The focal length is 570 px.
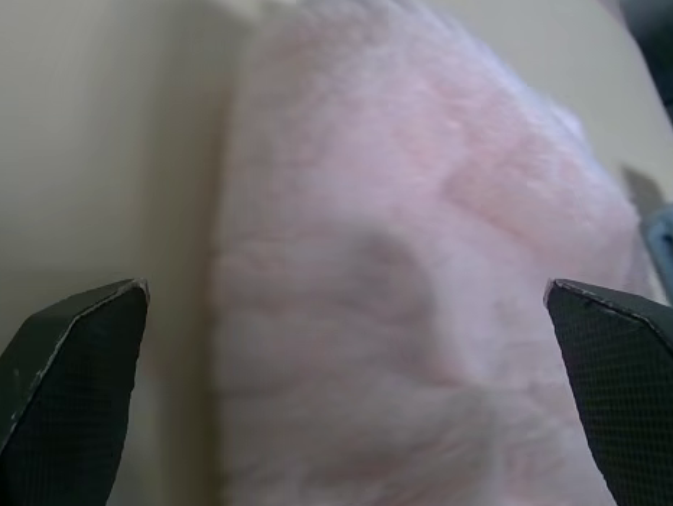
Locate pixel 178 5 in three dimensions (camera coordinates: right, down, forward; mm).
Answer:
(-35, -55, 124)

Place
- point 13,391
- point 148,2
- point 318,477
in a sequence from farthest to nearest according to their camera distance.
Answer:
point 148,2, point 318,477, point 13,391

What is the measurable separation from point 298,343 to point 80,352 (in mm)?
35

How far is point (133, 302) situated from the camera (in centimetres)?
8.6

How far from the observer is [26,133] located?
94 millimetres

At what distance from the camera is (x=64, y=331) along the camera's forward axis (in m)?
0.068

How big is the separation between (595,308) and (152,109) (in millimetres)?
86

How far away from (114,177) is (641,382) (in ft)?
0.291

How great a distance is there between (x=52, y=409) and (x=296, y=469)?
0.038m

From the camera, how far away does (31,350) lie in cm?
6.5

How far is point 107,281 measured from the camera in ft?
0.307

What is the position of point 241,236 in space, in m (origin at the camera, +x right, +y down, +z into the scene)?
(-0.017, -0.003, 0.100)

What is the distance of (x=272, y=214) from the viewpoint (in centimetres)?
10.0

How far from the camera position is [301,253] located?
98mm

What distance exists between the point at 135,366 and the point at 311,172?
0.045 meters

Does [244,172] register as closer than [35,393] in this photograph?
No

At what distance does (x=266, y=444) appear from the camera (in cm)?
8.8

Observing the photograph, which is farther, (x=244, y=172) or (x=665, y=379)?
(x=244, y=172)

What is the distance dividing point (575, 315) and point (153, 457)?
0.231 feet

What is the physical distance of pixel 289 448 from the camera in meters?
0.087

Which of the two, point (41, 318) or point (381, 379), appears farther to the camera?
point (381, 379)

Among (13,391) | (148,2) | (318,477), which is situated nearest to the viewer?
(13,391)

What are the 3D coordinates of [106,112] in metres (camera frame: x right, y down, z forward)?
(-0.043, -0.027, 0.105)
